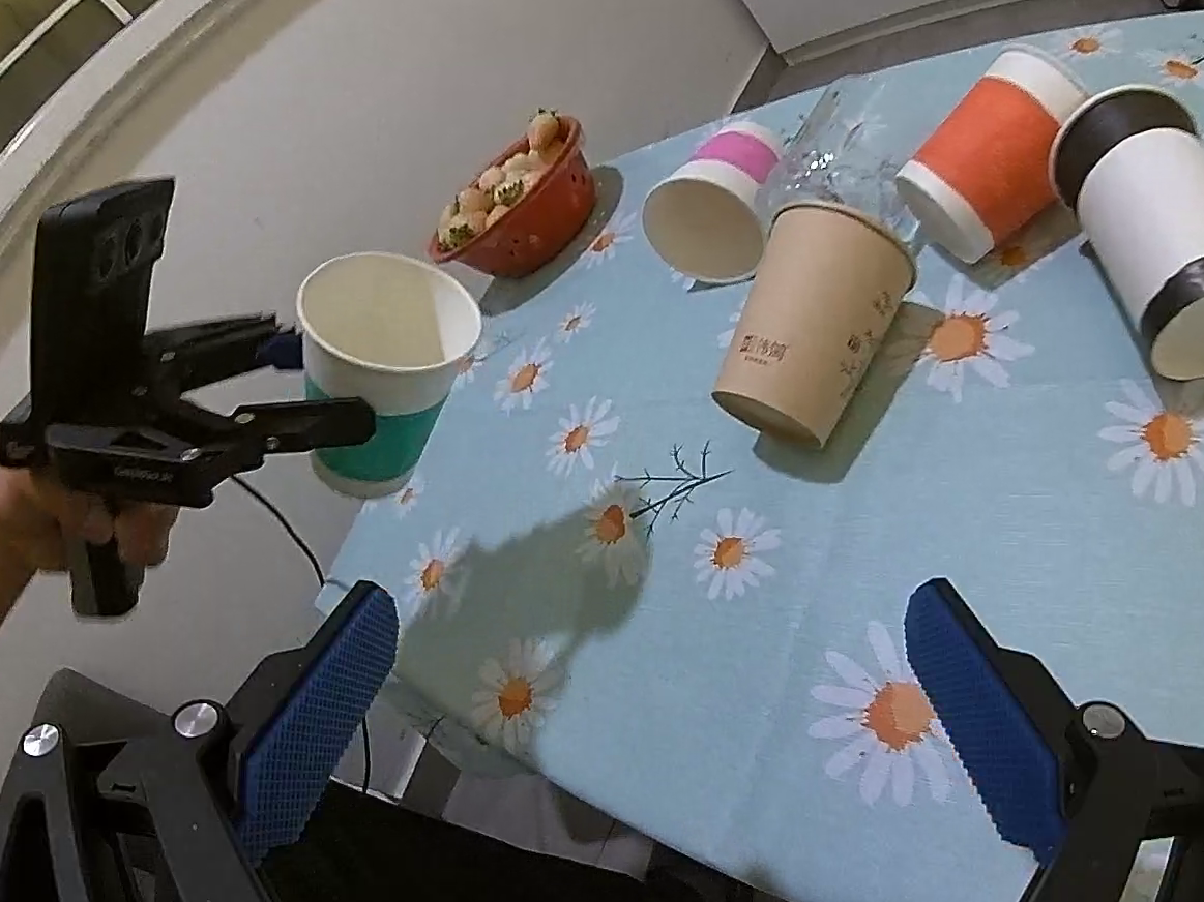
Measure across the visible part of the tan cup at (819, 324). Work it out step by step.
True span ~ 5.6 cm
Endpoints: (748, 298), (877, 345)
Span in pixels = sqrt((877 - 748)**2 + (345 - 298)**2) = 137 px
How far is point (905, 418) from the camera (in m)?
0.24
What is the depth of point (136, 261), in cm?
19.2
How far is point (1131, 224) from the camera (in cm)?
16.1
